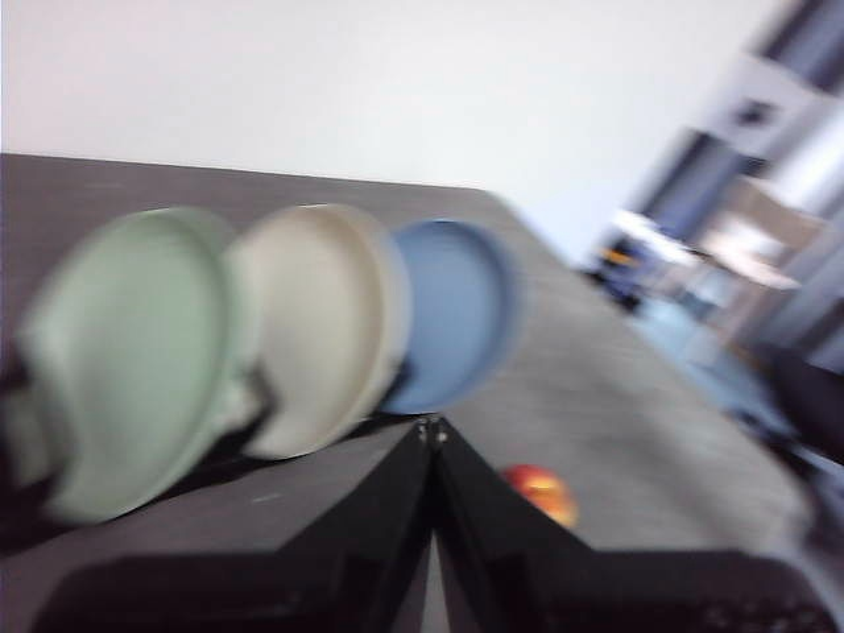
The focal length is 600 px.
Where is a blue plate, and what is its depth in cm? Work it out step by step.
Position in the image: (464, 284)
Edge pixels: (446, 404), (460, 222)
Apparent size = √((460 − 446)² + (404 − 222)²) = 183 px
Real size ≈ 18.9 cm
Depth = focal length × real size ÷ apparent size = 600 × 18.9 ÷ 183 = 62.0 cm
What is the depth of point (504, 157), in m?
1.17
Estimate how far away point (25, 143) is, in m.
0.66
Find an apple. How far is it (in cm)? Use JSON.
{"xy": [537, 484], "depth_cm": 54.2}
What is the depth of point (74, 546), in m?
0.40
